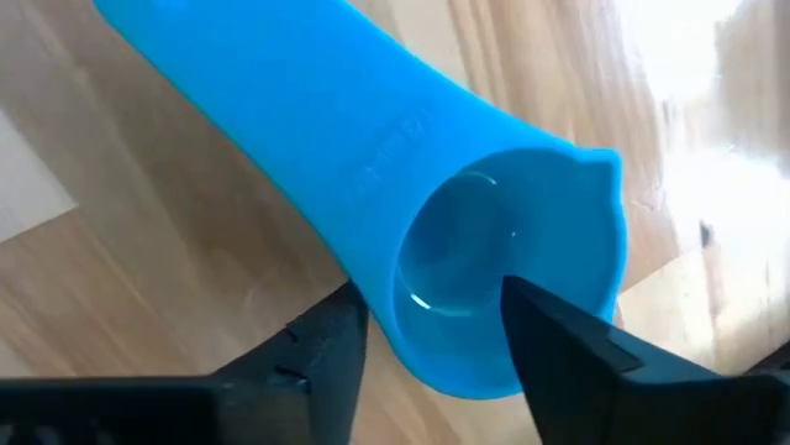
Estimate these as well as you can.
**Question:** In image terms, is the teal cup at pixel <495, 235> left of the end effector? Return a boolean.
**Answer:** False

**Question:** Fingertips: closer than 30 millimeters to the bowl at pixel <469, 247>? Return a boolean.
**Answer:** True

